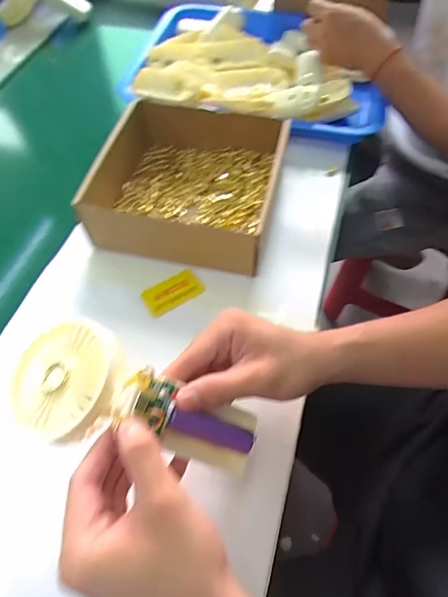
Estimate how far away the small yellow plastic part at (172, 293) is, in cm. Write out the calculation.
Opposite edges: (145, 306), (198, 278)
Actual size ≈ 6.7 cm
Size in pixels = √((198 − 145)² + (306 − 278)²) = 60 px
Focal length ≈ 420 px
Distance from the camera = focal length × actual size ÷ size in pixels = 420 × 6.7 ÷ 60 = 46.9 cm
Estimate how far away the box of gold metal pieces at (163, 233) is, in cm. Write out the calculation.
Opposite edges: (90, 166), (273, 199)
Actual size ≈ 22.7 cm
Size in pixels = √((273 − 90)² + (199 − 166)²) = 186 px
Distance from the camera = focal length × actual size ÷ size in pixels = 420 × 22.7 ÷ 186 = 51.3 cm
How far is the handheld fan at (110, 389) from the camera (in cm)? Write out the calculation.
Opposite edges: (22, 354), (240, 473)
Actual size ≈ 17.6 cm
Size in pixels = √((240 − 22)² + (473 − 354)²) = 248 px
Distance from the camera = focal length × actual size ÷ size in pixels = 420 × 17.6 ÷ 248 = 29.8 cm
